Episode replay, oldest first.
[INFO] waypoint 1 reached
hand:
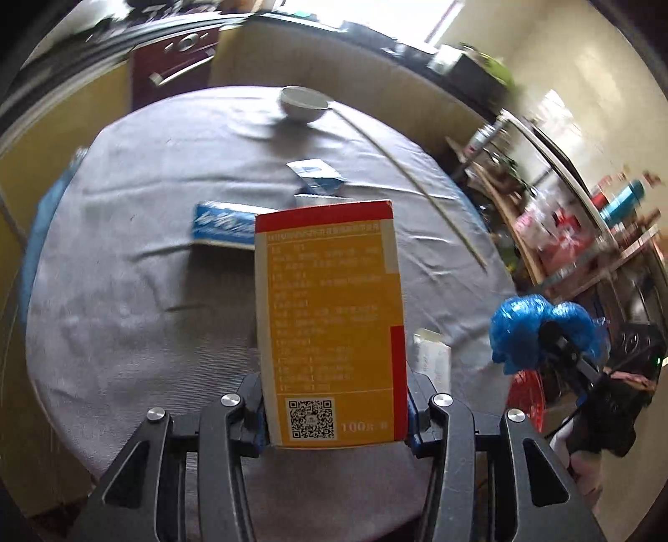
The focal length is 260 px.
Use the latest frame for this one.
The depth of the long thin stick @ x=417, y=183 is four hundred ninety-one millimetres.
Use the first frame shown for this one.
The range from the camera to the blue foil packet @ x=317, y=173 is two hundred ninety-five millimetres.
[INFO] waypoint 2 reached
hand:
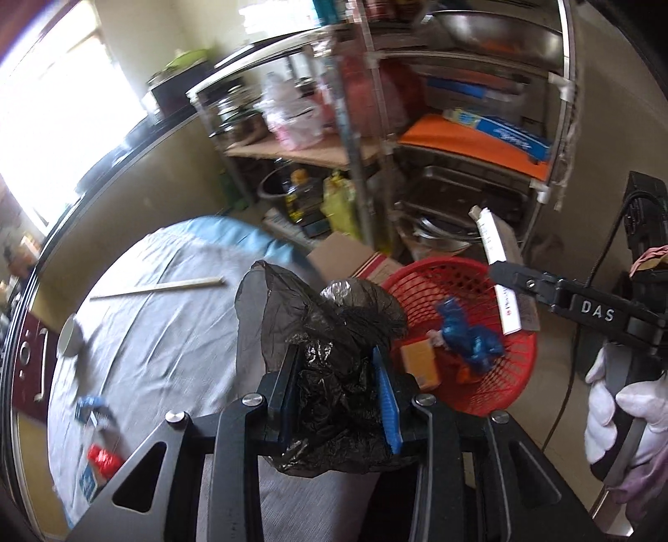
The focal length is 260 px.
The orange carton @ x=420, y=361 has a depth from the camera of three hundred fifty-eight millimetres.
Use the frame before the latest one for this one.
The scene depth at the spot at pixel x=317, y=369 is seventy-five millimetres.
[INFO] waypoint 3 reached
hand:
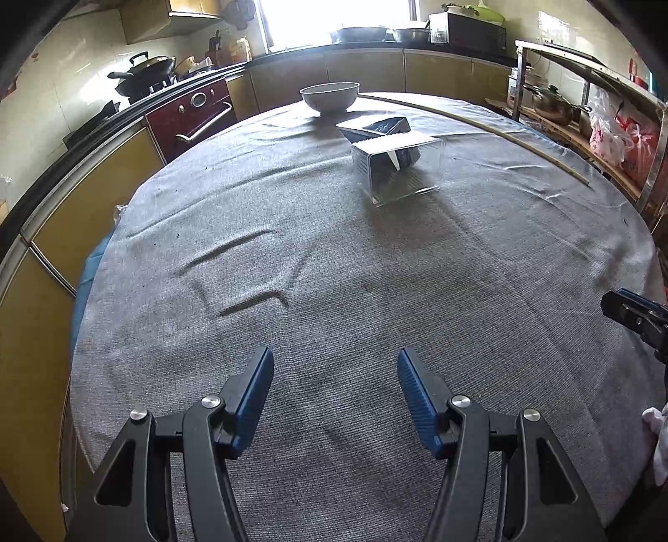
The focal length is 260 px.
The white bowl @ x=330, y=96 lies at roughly three hundred sixty-two millimetres from the camera.
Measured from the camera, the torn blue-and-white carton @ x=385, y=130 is two hundred nine millimetres away.
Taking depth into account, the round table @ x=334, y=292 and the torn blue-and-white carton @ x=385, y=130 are one hundred sixty-six millimetres apart.
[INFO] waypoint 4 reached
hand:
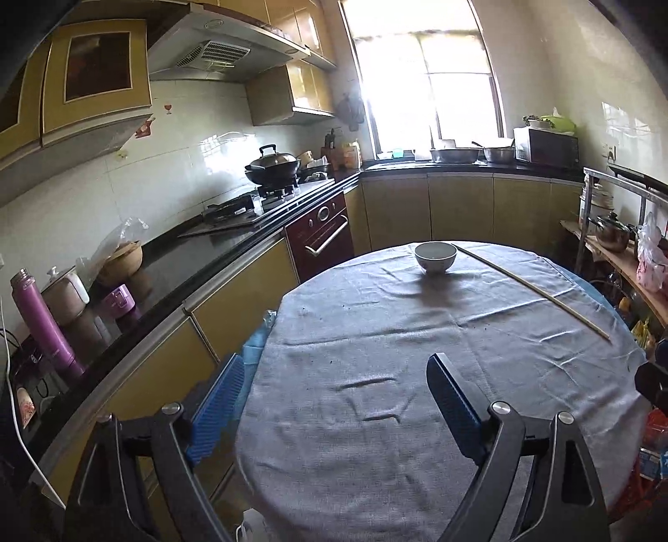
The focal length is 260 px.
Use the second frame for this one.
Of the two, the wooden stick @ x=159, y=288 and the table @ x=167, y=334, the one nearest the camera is the table.
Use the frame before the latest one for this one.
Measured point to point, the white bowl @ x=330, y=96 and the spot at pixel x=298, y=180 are two hundred forty-four millimetres apart.
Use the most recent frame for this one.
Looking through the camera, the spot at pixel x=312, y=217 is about nine hundred fifty-six millimetres away.
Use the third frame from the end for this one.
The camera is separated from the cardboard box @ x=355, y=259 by five hundred sixty-eight millimetres.
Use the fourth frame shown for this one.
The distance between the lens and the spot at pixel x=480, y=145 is one thousand three hundred ninety-eight millimetres.
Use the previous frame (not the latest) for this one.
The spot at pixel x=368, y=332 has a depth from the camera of one hundred forty-eight millimetres.
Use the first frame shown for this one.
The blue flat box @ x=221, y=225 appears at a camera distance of two hundred thirty millimetres.
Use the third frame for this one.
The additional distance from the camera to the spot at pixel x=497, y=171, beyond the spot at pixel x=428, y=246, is sixty-one millimetres.
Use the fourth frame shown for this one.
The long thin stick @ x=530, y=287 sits four hundred eighty-five millimetres from the camera.
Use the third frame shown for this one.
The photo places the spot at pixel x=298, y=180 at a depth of two hundred sixty-two millimetres.
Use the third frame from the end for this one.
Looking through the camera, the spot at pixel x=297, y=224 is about nine hundred twelve millimetres away.
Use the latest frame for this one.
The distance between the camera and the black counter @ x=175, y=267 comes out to five hundred sixty-eight millimetres.
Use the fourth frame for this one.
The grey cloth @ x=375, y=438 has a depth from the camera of two hundred ninety-eight millimetres.
